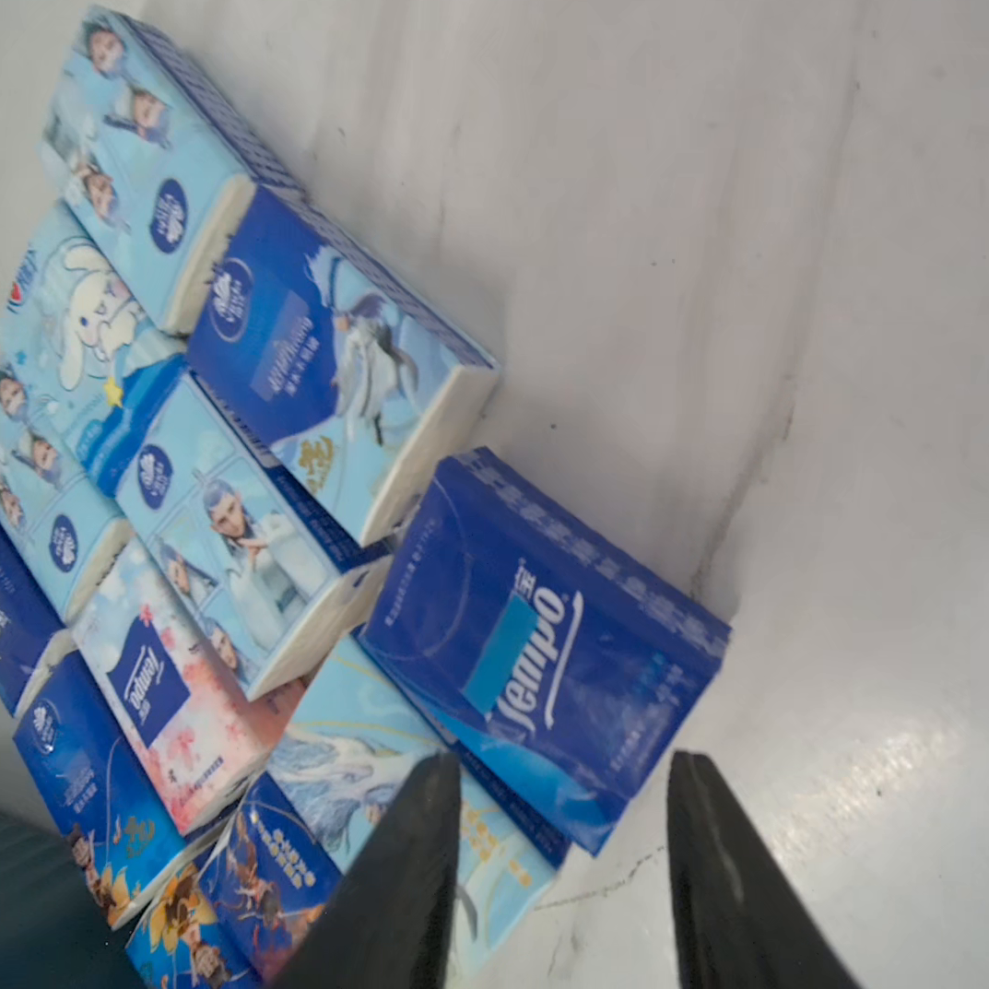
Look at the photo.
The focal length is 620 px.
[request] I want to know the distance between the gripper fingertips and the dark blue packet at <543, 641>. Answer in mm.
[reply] 37
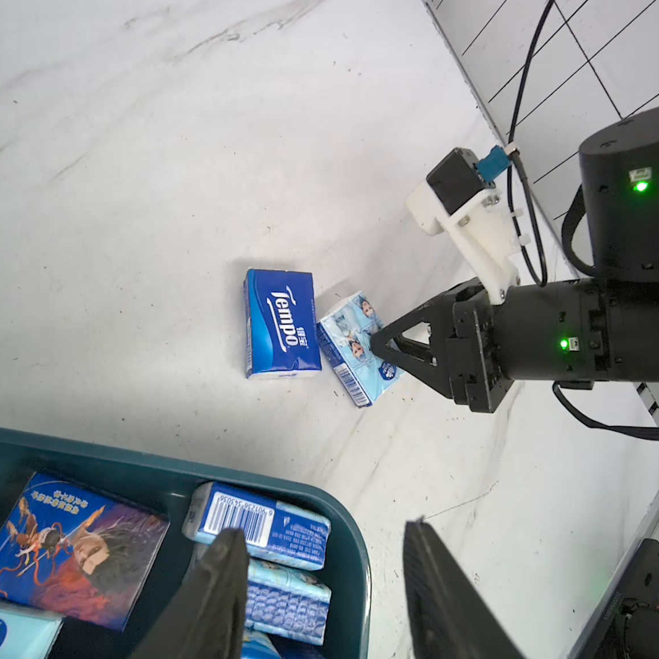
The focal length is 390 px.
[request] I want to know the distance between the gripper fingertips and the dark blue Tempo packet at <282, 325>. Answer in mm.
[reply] 186
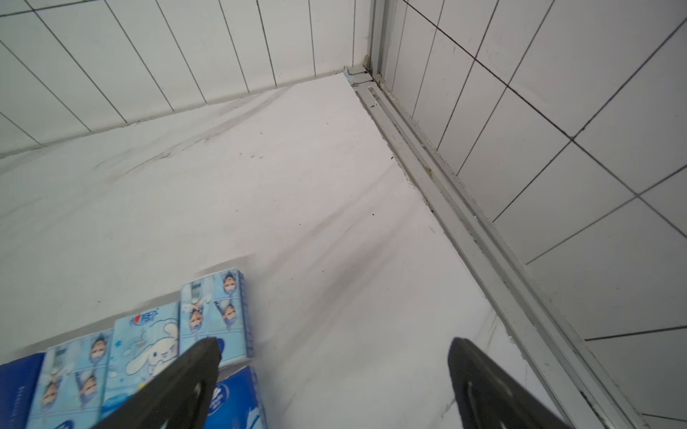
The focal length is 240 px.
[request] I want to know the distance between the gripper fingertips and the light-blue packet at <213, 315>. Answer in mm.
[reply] 152
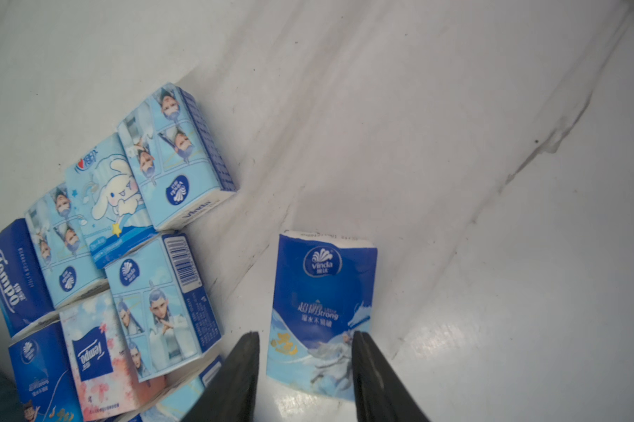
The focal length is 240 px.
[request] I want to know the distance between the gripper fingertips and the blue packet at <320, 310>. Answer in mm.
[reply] 16
